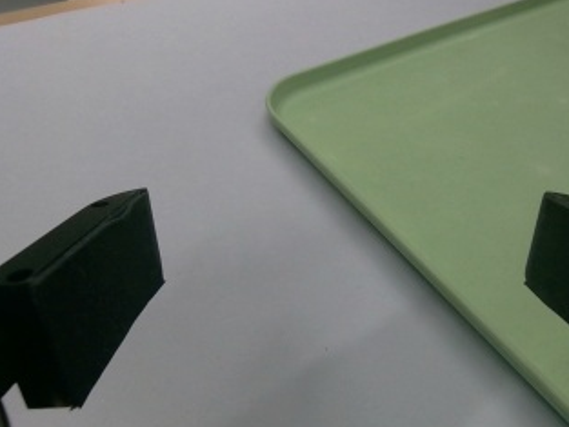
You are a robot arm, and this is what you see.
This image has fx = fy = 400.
<question>In terms of depth, which comes first from the camera: the point at [440, 120] or the point at [199, 351]?</question>
<answer>the point at [199, 351]</answer>
<question>In terms of depth, which comes first from the camera: the point at [22, 266] or the point at [269, 298]?</question>
<answer>the point at [22, 266]</answer>
<question>In terms of depth, which comes first from the camera: the point at [228, 113] or the point at [260, 327]?</question>
<answer>the point at [260, 327]</answer>
<question>What depth does the camera see the point at [448, 119] at?</question>
<answer>roughly 9 in</answer>
<question>How much distance lies between the point at [448, 119] and the point at [260, 327], point to point?</question>
<answer>roughly 7 in</answer>
